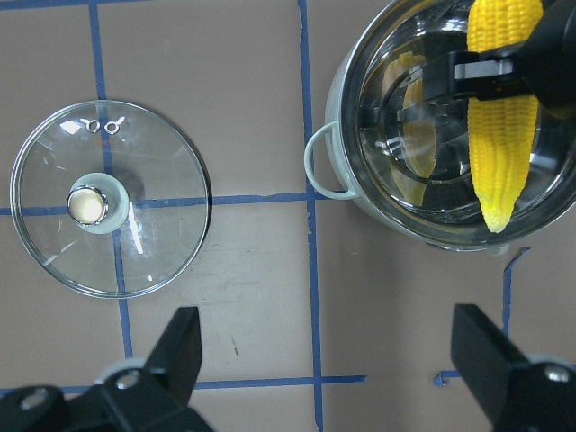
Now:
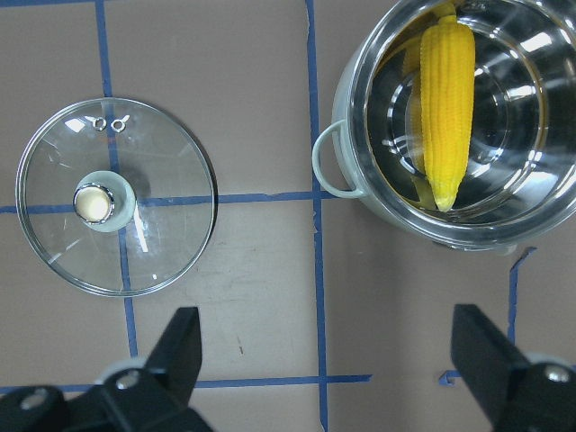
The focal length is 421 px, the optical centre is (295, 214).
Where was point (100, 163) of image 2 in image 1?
[94, 165]
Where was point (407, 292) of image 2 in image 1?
[401, 292]
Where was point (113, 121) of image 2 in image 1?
[107, 124]
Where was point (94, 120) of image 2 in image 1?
[87, 122]
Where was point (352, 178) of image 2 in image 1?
[344, 180]
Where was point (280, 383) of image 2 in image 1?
[275, 384]
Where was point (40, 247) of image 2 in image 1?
[34, 249]
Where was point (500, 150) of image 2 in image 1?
hidden
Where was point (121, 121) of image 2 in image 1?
[115, 124]
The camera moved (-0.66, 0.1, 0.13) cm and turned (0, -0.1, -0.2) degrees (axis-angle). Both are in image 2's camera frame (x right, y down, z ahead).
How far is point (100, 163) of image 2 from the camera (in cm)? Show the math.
In image 1: (94, 165)
Lens distortion: small
With the camera's turn undone = (94, 165) rotated by (0, 0.1, 0.2) degrees = (95, 164)
Shift in x = 95 − 100 = -5 px, too small to triangulate
Depth ≈ 49.9 cm
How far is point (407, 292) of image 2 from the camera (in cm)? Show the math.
In image 1: (401, 292)
Lens distortion: small
With the camera's turn undone = (401, 292) rotated by (0, 0.1, 0.2) degrees = (402, 292)
Shift in x = 402 − 407 = -5 px, too small to triangulate
Depth ≈ 51.9 cm
